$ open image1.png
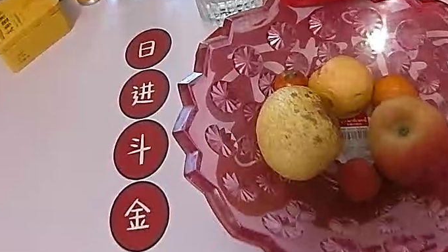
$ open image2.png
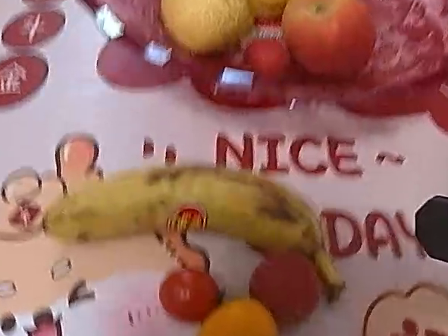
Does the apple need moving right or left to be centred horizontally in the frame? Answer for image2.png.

left

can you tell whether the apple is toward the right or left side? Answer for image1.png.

right

